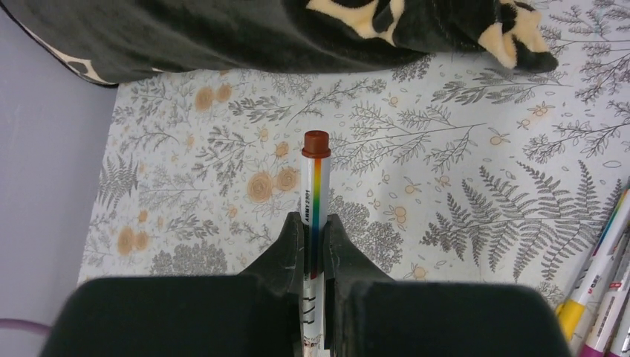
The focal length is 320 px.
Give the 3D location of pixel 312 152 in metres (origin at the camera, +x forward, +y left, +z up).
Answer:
(0.120, 0.002, 0.011)

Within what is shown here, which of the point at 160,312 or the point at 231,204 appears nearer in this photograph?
the point at 160,312

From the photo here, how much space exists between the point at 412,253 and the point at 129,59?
0.450m

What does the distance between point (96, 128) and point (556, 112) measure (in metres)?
0.729

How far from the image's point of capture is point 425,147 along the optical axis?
0.317 m

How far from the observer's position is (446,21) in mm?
281

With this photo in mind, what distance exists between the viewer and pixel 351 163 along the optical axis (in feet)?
1.154

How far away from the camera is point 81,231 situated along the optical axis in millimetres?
602

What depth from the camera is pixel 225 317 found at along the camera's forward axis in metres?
0.032

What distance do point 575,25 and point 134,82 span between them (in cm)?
63.5

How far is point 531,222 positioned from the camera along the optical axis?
26.6 cm

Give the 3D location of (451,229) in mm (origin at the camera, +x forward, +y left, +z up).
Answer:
(294, -122, -43)

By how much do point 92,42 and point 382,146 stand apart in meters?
0.409

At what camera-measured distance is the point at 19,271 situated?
0.539 metres

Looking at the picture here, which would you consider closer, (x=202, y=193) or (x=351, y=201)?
(x=351, y=201)

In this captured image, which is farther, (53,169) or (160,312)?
(53,169)

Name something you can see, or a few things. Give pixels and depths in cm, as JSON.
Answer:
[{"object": "white rainbow-striped pen", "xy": [316, 182], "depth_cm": 12.4}, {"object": "black pillow", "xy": [223, 30], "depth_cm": 34.4}]

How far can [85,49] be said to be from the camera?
44.6cm
